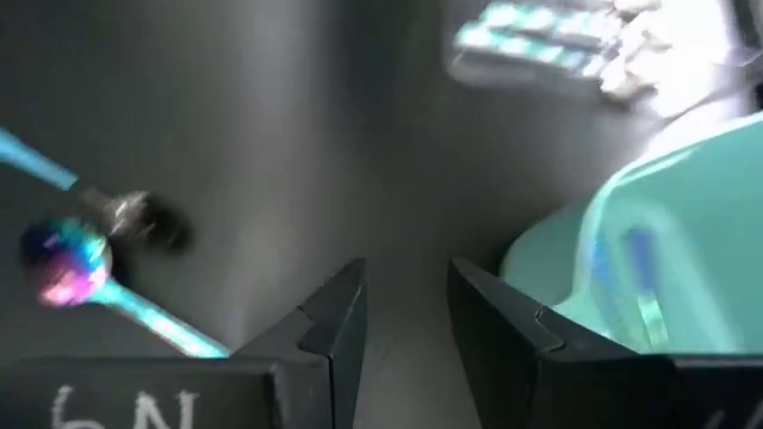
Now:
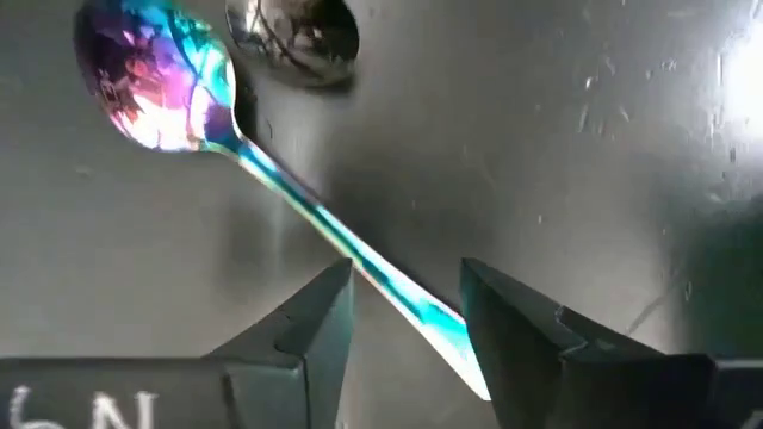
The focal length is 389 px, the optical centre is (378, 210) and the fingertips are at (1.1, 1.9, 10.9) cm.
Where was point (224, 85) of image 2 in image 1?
[110, 260]
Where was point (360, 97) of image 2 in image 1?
[198, 249]
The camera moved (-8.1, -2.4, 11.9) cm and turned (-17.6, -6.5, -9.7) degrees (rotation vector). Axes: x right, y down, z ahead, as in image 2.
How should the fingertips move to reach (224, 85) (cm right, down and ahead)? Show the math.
Match in image 1: (110, 260)
Lens distortion: too large to triangulate
Estimated depth: about 11.9 cm
Right of the camera = (x - centre x) * depth / focal length = (224 - 378) * 11.9 / 389 = -4.7 cm
Down from the camera = (y - centre y) * depth / focal length = (85 - 210) * 11.9 / 389 = -3.8 cm
Offset = (right, down, depth) - fingertips = (-4.7, -3.8, 11.9) - (1.1, 1.9, 10.9) = (-5.8, -5.7, 1.0) cm
Would the fingertips close on that exact spot? no
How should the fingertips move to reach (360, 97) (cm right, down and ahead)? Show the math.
Match in image 1: (198, 249)
Lens distortion: small
Without the rotation = (198, 249) rotated by (17.6, 6.5, 9.7) degrees = (251, 103)
Disparity in x = 251 - 360 = -109 px
Pixels from centre = 251 - 378 = -127 px
Depth = (focal length * move right - pixels from centre * move ahead) / disparity = (389 * (-8.1) - (-127) * 11.9) / (-109) = (-3150.9 - (-1511.3)) / (-109) = -1639.6 / (-109) = 15.0 cm
Right of the camera = (x - centre x) * depth / focal length = (360 - 378) * 15.0 / 389 = -0.7 cm
Down from the camera = (y - centre y) * depth / focal length = (97 - 210) * 15.0 / 389 = -4.4 cm
Offset = (right, down, depth) - fingertips = (-0.7, -4.4, 15.0) - (1.1, 1.9, 10.9) = (-1.8, -6.3, 4.1) cm
Would the fingertips close on that exact spot? no
